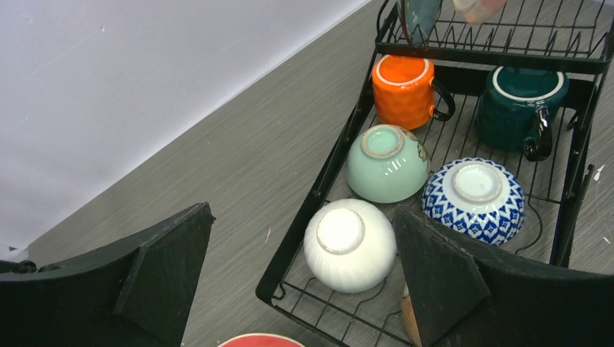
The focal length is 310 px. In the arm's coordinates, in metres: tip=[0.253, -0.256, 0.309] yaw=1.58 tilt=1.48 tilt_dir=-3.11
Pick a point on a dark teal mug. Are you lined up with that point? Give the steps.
Dark teal mug: pixel (520, 100)
Where the gripper would land if it went straight down: (371, 320)
Offset right in the image ≈ 0.205 m
Offset up in the image ≈ 0.193 m
Image right, in the arm's axes = (cos(yaw), sin(yaw)) = (cos(1.58), sin(1.58)) = (-0.009, 1.000)
Image up, in the arm's axes = (-sin(yaw), cos(yaw)) = (-1.000, -0.009)
Move = offset right × image right + offset up × image up = 0.205 × (-0.009, 1.000) + 0.193 × (-1.000, -0.009) = (-0.195, 0.203) m
Goal = tip + move = (0.253, -0.256) + (-0.195, 0.203) = (0.058, -0.053) m
Distance to move = √((-0.195)² + 0.203²) = 0.281 m
Lined up (within 0.02 m)? 0.281 ≥ 0.02, so no
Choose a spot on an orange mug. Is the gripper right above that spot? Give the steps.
Orange mug: pixel (405, 84)
Where the gripper would land if it went straight down: (371, 320)
Offset right in the image ≈ 0.090 m
Offset up in the image ≈ 0.258 m
Image right, in the arm's axes = (cos(yaw), sin(yaw)) = (cos(1.58), sin(1.58)) = (-0.009, 1.000)
Image up, in the arm's axes = (-sin(yaw), cos(yaw)) = (-1.000, -0.009)
Move = offset right × image right + offset up × image up = 0.090 × (-0.009, 1.000) + 0.258 × (-1.000, -0.009) = (-0.259, 0.088) m
Goal = tip + move = (0.253, -0.256) + (-0.259, 0.088) = (-0.006, -0.168) m
Distance to move = √((-0.259)² + 0.088²) = 0.274 m
Lined up (within 0.02 m)? 0.274 ≥ 0.02, so no
